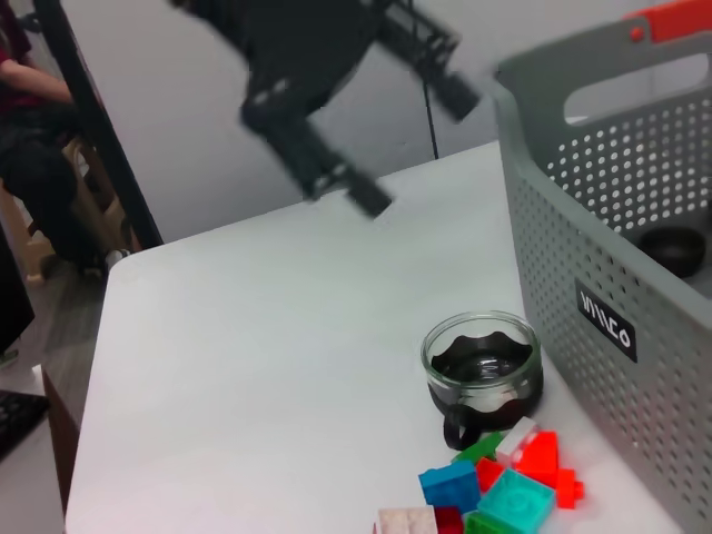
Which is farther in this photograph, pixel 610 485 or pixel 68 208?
pixel 68 208

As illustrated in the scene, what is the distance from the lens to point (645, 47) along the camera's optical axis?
459 mm

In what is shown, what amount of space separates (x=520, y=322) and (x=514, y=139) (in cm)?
12.8

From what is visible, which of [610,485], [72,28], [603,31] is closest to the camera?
[610,485]

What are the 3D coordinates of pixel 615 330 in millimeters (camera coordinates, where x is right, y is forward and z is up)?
(124, 333, -29)

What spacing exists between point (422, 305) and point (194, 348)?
7.94 inches

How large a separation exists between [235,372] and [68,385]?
1.589m

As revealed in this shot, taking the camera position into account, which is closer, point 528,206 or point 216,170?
point 528,206

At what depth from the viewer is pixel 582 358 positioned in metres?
0.389

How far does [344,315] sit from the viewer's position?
57.7 centimetres

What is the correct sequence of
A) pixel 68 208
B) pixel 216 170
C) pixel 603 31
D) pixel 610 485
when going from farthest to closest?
1. pixel 68 208
2. pixel 216 170
3. pixel 603 31
4. pixel 610 485

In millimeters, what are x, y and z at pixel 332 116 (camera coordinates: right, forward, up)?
(-40, 866, 199)

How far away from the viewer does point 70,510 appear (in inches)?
18.22

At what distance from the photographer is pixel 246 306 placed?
625mm

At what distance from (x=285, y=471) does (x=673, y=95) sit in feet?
1.228

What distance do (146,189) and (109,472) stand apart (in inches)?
18.06

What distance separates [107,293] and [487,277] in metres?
0.400

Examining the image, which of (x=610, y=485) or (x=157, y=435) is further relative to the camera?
(x=157, y=435)

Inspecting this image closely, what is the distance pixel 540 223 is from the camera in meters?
0.391

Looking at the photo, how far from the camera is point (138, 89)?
800 mm

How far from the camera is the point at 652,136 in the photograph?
49.1 cm

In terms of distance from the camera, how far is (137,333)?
0.632m

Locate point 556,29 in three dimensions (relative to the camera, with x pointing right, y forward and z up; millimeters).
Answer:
(243, 855, 304)
